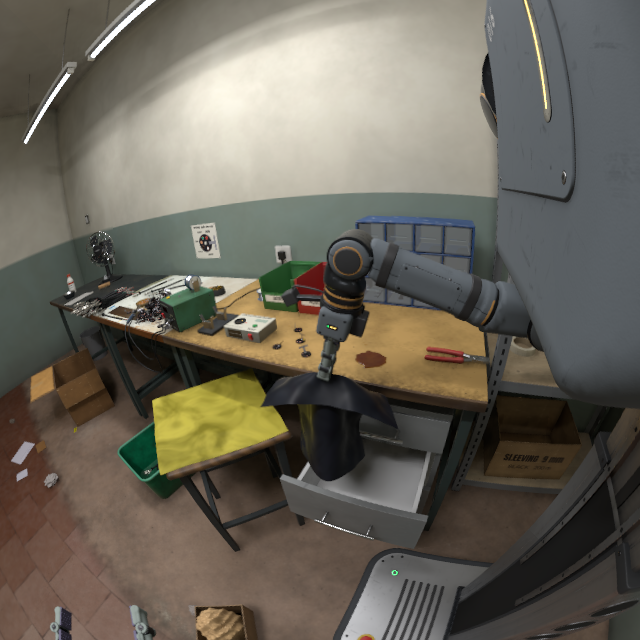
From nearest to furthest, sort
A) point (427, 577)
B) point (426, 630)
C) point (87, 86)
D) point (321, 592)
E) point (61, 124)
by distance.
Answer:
point (426, 630), point (427, 577), point (321, 592), point (87, 86), point (61, 124)

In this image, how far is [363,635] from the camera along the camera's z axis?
46.1 cm

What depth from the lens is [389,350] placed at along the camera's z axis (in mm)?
791

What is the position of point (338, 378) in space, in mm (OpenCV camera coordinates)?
(35, 111, 560)

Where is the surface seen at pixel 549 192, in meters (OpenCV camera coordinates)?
(0.081, -0.045, 0.077)

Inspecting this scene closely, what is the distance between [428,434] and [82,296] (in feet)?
7.222

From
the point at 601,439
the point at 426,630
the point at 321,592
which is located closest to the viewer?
the point at 601,439

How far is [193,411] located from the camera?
854 mm

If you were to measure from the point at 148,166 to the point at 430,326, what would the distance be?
1861 mm

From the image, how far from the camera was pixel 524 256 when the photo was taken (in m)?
0.122

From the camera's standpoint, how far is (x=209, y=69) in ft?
3.571

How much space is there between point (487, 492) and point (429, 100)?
1.611 m

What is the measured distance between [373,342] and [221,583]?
106.0 centimetres

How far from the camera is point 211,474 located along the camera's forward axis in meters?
1.276

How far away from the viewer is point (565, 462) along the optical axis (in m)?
0.842

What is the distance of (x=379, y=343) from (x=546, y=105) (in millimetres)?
783

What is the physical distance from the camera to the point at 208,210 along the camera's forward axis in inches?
58.01

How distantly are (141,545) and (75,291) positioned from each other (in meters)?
1.879

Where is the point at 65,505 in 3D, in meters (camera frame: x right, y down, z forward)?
(-1.349, 0.983, 0.961)

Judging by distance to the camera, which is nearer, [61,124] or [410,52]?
[410,52]

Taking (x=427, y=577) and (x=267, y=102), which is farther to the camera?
(x=267, y=102)

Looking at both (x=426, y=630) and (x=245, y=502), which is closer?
(x=426, y=630)

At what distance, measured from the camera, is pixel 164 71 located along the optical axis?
117.4cm
